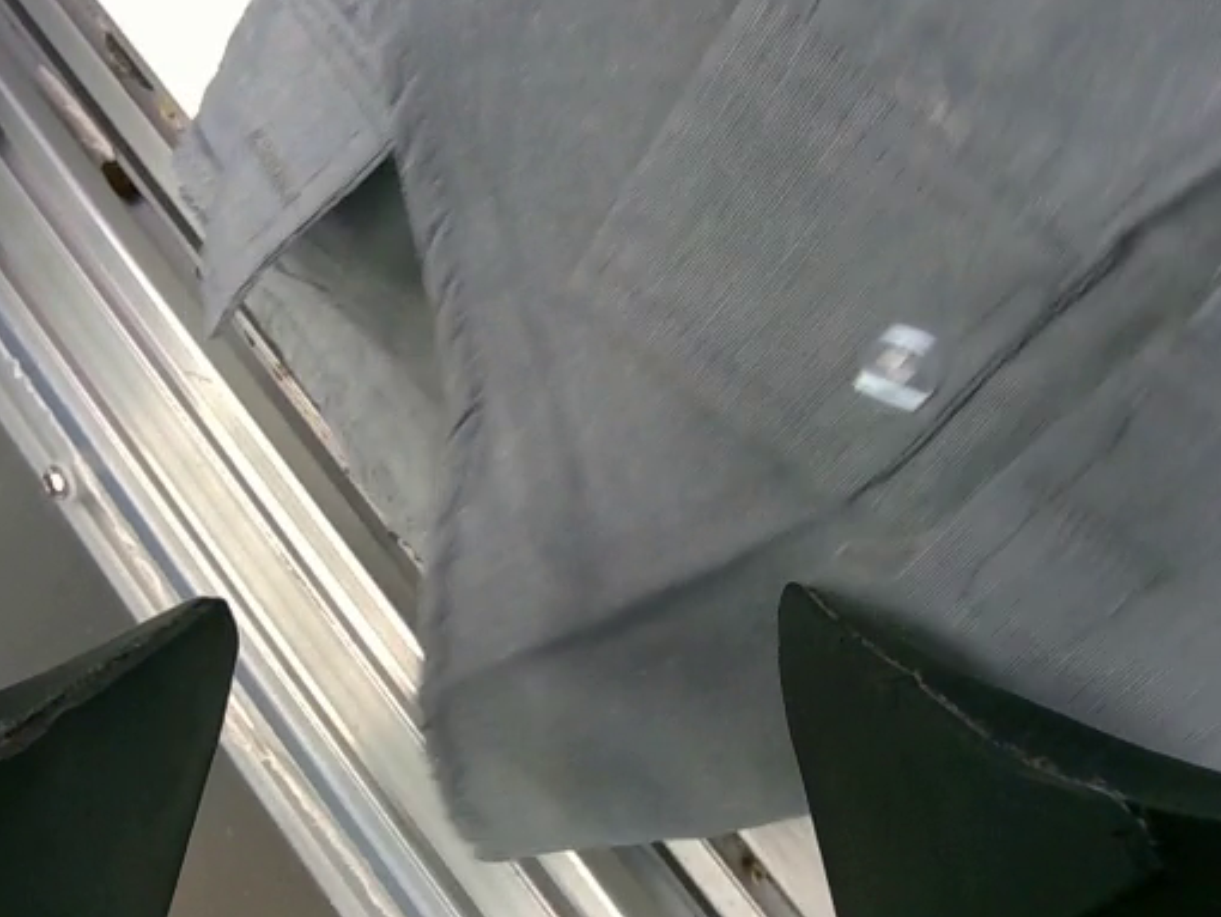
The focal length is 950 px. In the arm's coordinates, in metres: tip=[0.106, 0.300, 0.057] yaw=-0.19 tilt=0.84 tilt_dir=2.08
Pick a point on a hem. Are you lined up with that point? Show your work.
Hem: at (463, 776)
Going straight down, the gripper lands at: (577, 573)
Offset right in the picture ≈ -0.026 m
Offset up in the picture ≈ -0.048 m
Picture right, in the arm's axes = (cos(yaw), sin(yaw)) = (cos(-0.19), sin(-0.19)) = (0.982, -0.189)
Picture up, in the arm's axes = (-sin(yaw), cos(yaw)) = (0.189, 0.982)
Move = offset right × picture right + offset up × picture up = -0.026 × (0.982, -0.189) + (-0.048) × (0.189, 0.982) = (-0.035, -0.042) m
Target = tip + move = (0.106, 0.300) + (-0.035, -0.042) = (0.071, 0.258) m
Length of the move = √((-0.035)² + (-0.042)²) = 0.055 m
Lined up (within 0.02 m)? 0.055 ≥ 0.02, so no
